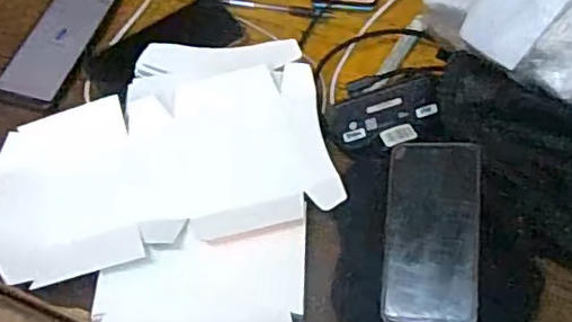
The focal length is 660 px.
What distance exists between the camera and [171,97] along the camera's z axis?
668 millimetres

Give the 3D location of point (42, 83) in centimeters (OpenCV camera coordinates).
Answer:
(-25.9, -8.2, 71.6)

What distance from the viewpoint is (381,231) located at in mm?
577

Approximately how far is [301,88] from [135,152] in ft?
0.565

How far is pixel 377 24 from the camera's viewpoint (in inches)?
28.60

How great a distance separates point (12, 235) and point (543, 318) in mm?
467

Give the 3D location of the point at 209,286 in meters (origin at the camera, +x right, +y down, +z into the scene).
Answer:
(-0.065, 0.108, 0.572)

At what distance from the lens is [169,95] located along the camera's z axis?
0.669 meters

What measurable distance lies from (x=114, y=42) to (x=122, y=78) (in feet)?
0.147

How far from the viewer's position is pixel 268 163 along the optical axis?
0.623 meters

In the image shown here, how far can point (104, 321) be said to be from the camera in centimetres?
56.5

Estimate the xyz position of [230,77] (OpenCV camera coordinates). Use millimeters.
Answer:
(-56, -85, 673)

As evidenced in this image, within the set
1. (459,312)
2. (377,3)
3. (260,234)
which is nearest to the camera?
(459,312)

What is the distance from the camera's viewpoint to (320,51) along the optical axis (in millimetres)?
718

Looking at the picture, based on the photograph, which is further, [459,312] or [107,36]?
[107,36]

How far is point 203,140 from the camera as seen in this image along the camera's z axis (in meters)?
0.643

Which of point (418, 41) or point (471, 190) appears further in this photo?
point (418, 41)

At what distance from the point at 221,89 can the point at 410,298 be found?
0.278 metres

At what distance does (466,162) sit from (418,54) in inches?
6.81

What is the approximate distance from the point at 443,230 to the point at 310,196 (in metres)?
0.123

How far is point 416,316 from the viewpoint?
0.542 m

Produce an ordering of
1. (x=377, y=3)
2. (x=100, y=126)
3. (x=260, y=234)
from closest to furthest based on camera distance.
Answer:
(x=260, y=234), (x=100, y=126), (x=377, y=3)

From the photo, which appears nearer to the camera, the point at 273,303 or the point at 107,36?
the point at 273,303
